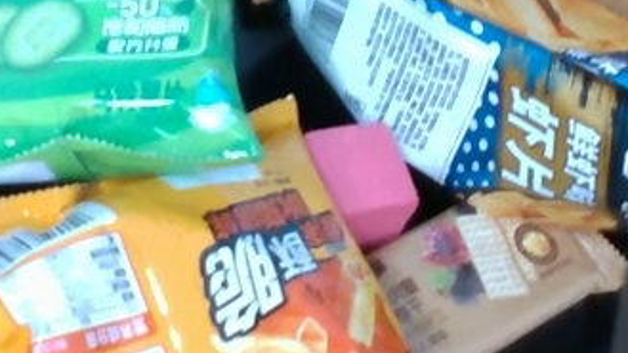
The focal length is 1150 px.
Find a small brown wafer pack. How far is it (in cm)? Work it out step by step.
Location: (485, 273)
Endpoints: (462, 207), (531, 330)
Apparent size = sqrt((531 - 462)^2 + (330 - 207)^2) = 141 px
True size ≈ 5.3 cm
Distance = focal length * true size / apparent size = 1150 * 5.3 / 141 = 43.2 cm
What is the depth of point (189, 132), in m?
0.375
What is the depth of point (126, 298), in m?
0.351
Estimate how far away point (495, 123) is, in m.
0.436
